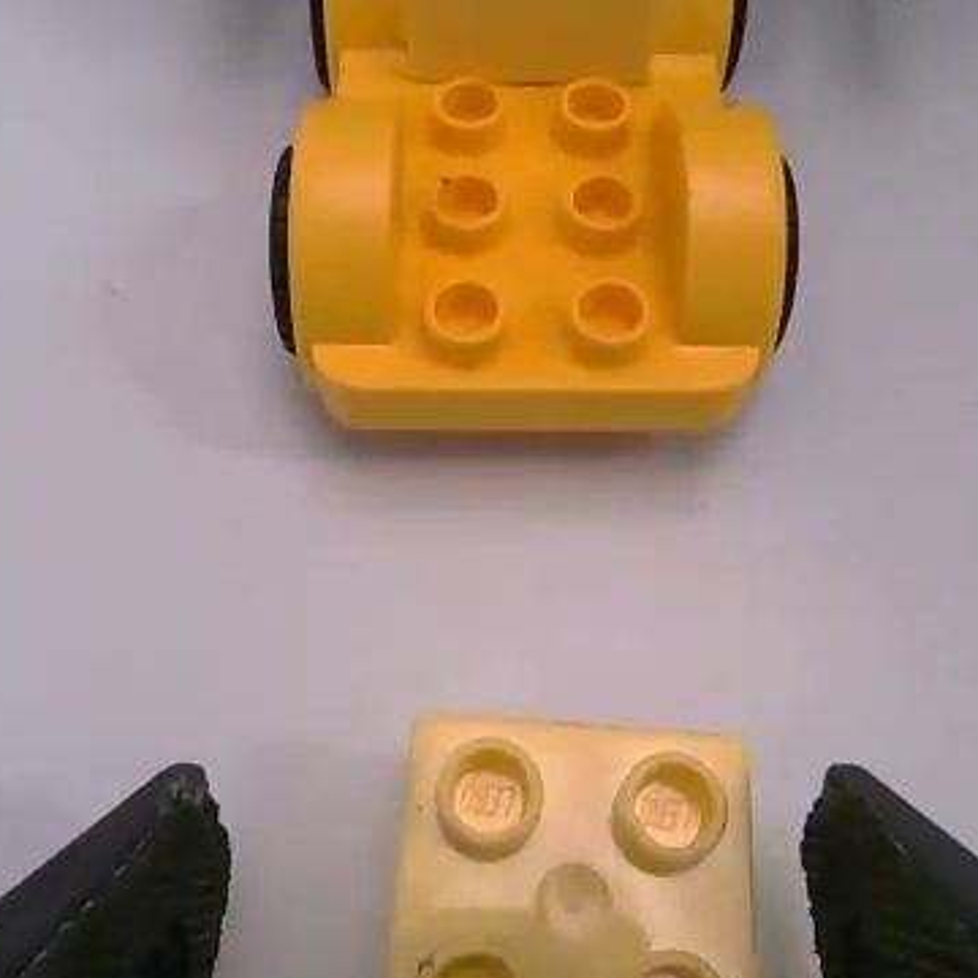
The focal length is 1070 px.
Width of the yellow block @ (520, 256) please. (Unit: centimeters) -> 5.5 cm
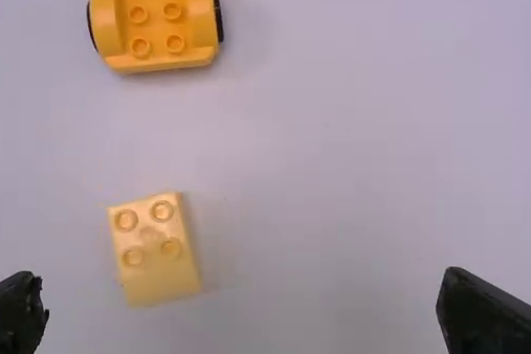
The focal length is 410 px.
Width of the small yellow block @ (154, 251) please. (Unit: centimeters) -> 3.1 cm
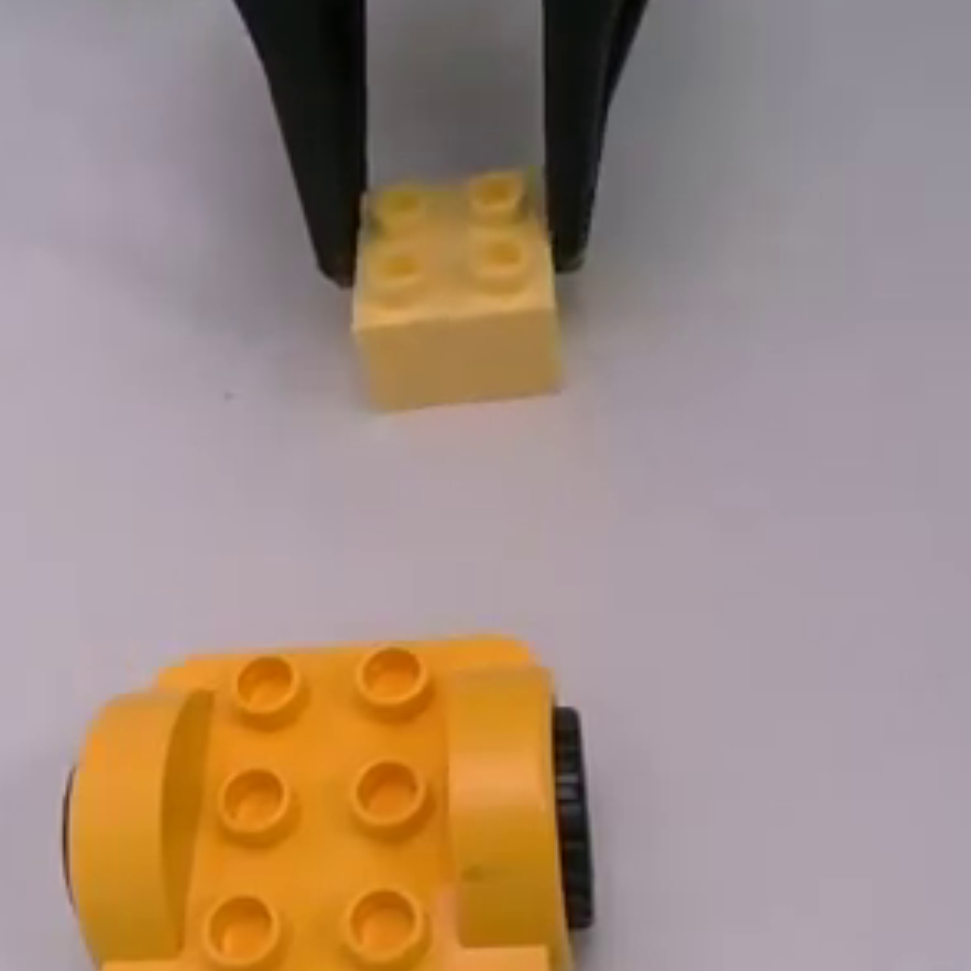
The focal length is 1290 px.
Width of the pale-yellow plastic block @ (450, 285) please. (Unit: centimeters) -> 3.2 cm
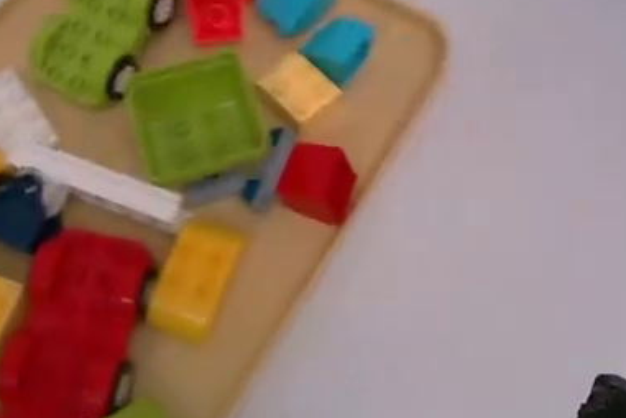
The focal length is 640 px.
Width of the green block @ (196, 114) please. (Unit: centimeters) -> 6.5 cm
